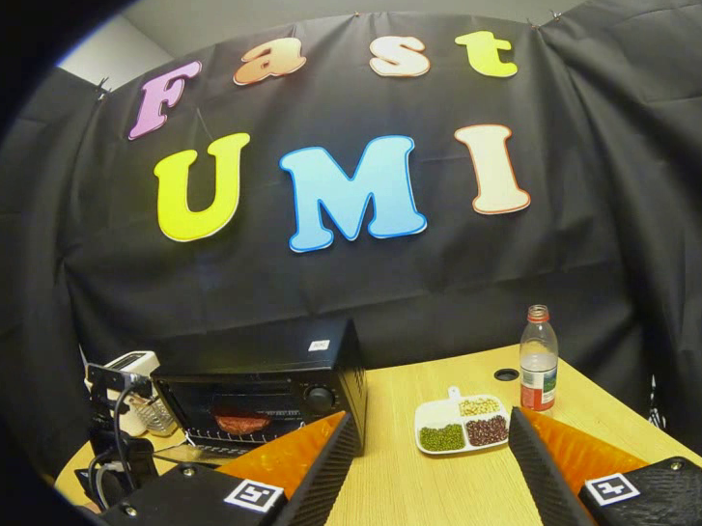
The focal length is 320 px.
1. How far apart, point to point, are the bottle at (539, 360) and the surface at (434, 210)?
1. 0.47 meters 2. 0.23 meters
1
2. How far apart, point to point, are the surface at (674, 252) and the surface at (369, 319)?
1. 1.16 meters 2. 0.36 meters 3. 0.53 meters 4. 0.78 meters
4
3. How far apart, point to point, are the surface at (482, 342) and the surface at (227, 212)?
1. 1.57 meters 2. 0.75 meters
2
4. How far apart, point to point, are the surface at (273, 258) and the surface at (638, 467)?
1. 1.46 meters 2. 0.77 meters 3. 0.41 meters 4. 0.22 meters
2
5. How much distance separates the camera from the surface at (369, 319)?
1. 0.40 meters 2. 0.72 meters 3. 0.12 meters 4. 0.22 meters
2
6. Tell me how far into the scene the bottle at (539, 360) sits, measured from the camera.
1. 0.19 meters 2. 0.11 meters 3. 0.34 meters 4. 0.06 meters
3
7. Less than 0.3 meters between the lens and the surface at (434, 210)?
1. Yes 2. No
2
